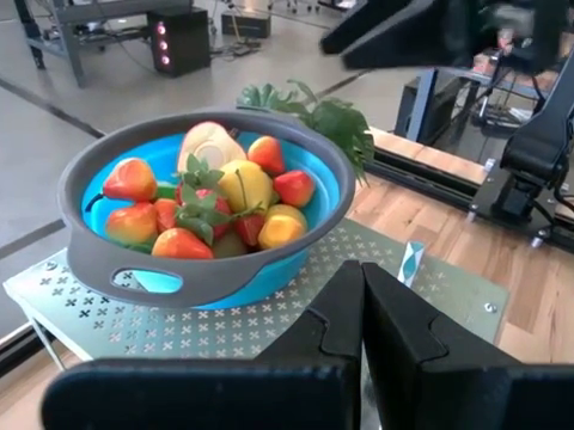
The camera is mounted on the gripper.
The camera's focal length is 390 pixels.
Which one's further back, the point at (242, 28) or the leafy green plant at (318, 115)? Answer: The point at (242, 28)
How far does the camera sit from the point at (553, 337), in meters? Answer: Around 0.441 m
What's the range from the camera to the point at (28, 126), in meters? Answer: Around 2.692 m
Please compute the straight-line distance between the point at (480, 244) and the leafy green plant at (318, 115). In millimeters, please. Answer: Around 350 mm
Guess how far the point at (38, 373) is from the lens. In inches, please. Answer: Around 16.0 in
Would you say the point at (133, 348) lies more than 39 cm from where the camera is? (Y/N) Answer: N
